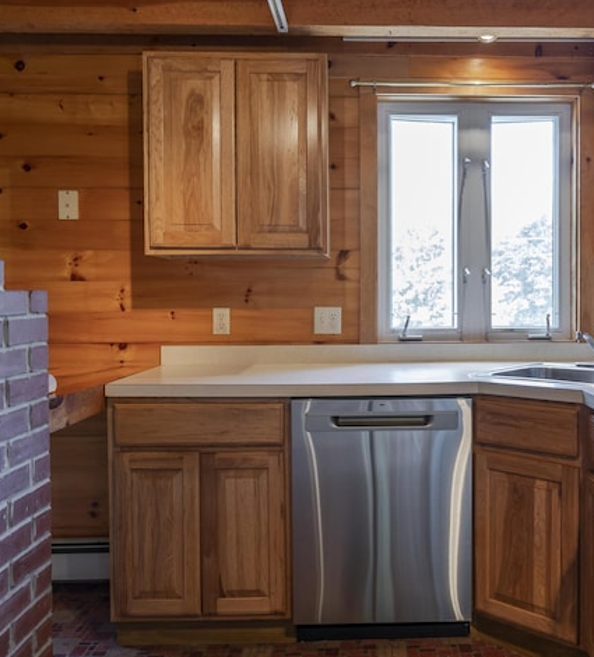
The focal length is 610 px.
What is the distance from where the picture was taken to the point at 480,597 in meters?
2.11

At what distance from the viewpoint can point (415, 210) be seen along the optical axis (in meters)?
2.70

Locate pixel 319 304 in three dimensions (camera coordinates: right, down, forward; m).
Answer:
(0.10, -0.11, 2.67)

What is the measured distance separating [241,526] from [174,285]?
1091 millimetres

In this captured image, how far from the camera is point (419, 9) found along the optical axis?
230 cm

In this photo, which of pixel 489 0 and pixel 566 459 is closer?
pixel 566 459

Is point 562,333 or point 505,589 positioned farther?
point 562,333

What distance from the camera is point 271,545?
2.11 m

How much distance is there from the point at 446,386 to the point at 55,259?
1.76 metres

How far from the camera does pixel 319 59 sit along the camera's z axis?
7.63 ft

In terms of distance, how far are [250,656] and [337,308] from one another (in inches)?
53.5

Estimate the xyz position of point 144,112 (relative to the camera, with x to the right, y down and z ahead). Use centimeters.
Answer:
(-59, -84, 234)

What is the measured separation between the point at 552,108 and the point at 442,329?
1.11m

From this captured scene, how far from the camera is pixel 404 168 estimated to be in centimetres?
269

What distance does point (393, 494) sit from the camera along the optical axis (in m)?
2.08

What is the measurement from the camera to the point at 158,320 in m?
2.69

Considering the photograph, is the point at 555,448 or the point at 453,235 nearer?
the point at 555,448

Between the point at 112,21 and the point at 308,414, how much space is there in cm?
169

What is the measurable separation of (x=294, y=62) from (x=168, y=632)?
2.14 meters

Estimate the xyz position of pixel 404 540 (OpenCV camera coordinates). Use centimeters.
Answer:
(37, 72, 209)

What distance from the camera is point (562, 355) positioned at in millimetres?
2629
